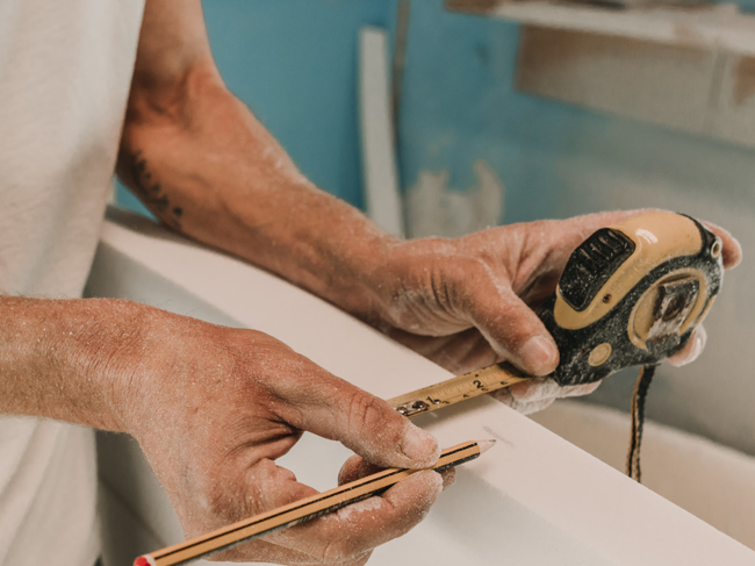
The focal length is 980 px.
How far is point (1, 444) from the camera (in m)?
0.520
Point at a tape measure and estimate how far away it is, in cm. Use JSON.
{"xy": [610, 309], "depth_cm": 43.3}
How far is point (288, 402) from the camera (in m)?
0.358
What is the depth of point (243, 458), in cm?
34.3
